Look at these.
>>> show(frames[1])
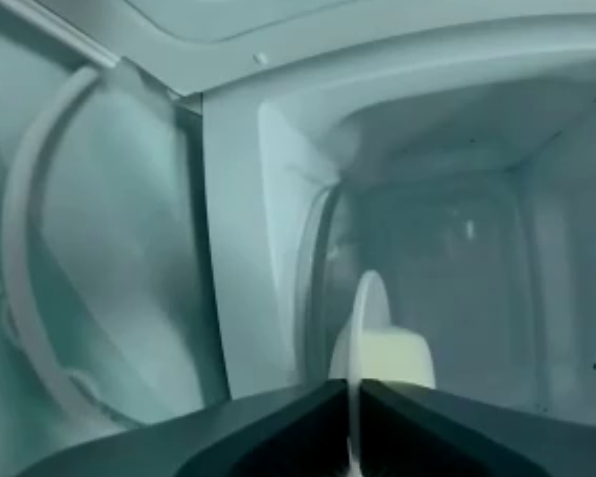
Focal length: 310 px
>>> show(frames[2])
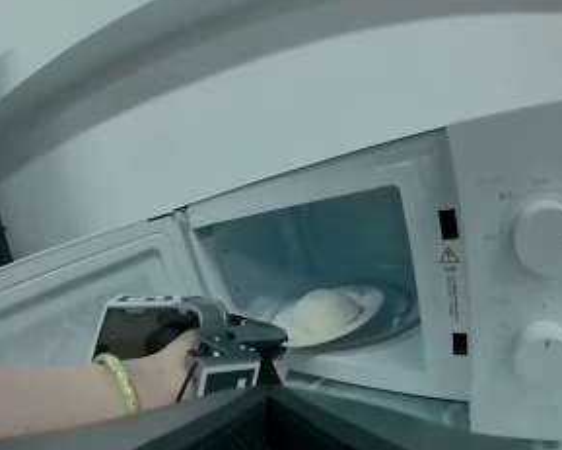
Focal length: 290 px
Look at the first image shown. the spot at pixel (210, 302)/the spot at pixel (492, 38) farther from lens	spot at pixel (210, 302)
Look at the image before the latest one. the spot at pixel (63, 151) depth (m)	0.09
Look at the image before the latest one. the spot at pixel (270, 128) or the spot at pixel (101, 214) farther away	spot at pixel (270, 128)
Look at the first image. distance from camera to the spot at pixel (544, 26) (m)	0.08
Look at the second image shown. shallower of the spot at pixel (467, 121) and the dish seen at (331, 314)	spot at pixel (467, 121)
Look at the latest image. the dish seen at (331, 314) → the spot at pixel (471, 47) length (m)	0.81
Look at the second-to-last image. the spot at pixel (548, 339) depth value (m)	0.25
